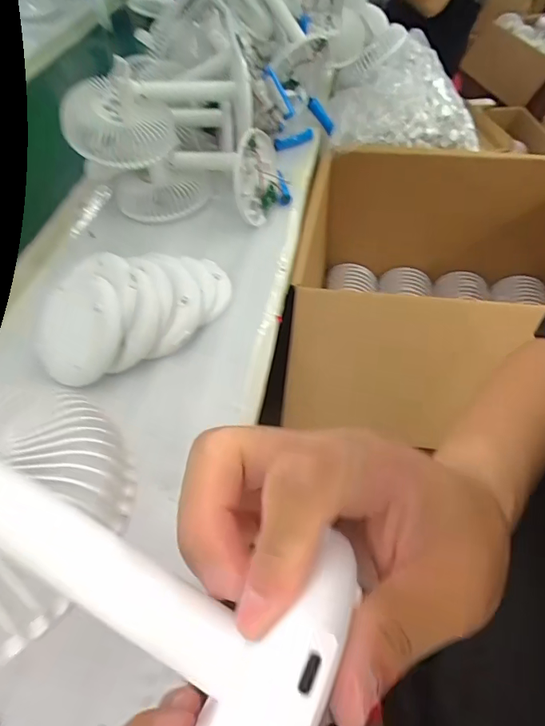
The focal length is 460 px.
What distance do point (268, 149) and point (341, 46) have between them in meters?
0.401

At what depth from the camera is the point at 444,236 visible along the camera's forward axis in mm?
857

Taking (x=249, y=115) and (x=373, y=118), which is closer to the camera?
(x=249, y=115)

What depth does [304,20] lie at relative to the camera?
768 mm

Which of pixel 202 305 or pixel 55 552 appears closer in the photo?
pixel 55 552

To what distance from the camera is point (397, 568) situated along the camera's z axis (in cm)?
14.9

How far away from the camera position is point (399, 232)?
875 mm

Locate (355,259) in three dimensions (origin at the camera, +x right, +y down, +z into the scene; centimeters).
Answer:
(17.1, -21.4, 95.3)

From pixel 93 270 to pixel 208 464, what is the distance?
0.367 metres

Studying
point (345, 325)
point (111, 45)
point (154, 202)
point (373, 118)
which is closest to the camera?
point (345, 325)

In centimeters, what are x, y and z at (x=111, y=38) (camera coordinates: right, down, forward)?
(-43.6, -87.8, 125.5)

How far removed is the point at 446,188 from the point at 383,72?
0.791 feet

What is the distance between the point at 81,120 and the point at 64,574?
0.564m

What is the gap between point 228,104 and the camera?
591mm

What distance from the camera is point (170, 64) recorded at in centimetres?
69.5

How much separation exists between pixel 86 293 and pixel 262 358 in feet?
0.589

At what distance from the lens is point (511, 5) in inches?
73.37

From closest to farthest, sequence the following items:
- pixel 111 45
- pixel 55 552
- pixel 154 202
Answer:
pixel 55 552, pixel 154 202, pixel 111 45

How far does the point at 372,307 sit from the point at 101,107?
1.317 ft

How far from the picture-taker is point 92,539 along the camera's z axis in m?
0.137

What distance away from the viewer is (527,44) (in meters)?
1.826

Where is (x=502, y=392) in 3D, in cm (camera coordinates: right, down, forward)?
(14.8, 1.9, 29.6)

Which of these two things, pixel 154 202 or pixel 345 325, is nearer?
pixel 345 325
